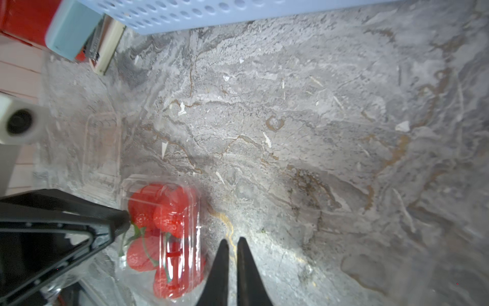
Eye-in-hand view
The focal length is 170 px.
Prompt: Robot, how far forward along the tool axis is the container seen at (162, 259) from your fingertips (inches)?
Response: 1.2 inches

Prompt: If the end effector should aim straight at the container seen at (162, 259), what in-plane move is needed (inches)?
Response: left 2.5 inches, down 2.2 inches

